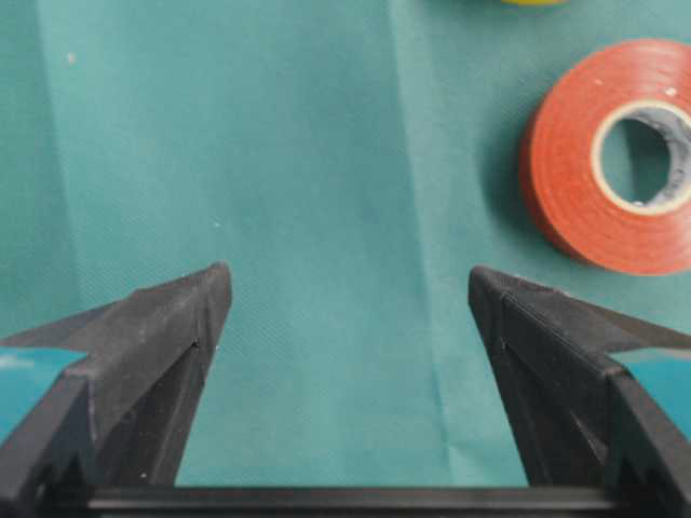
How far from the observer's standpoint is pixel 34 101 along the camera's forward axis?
22.9 centimetres

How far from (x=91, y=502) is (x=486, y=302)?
0.092 metres

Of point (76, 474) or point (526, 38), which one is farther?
point (526, 38)

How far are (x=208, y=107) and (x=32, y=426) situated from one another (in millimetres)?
160

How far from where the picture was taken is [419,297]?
233 millimetres

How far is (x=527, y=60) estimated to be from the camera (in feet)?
0.769

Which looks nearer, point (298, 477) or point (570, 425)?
point (570, 425)

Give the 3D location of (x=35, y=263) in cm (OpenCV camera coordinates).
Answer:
(-10.0, 0.3, 22.9)

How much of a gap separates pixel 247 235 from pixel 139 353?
0.124 metres

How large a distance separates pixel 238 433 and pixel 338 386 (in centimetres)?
3.7

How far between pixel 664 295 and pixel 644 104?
6.6cm

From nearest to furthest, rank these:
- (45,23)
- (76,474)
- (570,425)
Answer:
1. (76,474)
2. (570,425)
3. (45,23)

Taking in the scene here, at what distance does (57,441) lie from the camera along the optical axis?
0.289 ft

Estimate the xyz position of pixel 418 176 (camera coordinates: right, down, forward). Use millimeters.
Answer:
(29, -26, 233)

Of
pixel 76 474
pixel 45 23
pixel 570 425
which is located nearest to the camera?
pixel 76 474

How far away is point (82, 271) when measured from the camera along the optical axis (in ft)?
0.753

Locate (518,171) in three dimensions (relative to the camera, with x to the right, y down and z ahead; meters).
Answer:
(0.062, -0.028, 0.232)

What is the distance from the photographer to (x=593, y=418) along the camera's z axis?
10.1 centimetres

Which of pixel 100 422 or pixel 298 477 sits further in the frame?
pixel 298 477

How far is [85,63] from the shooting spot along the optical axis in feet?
0.756

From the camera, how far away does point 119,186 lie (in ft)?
0.756

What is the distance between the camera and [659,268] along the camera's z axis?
21.5cm

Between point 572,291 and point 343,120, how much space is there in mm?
97
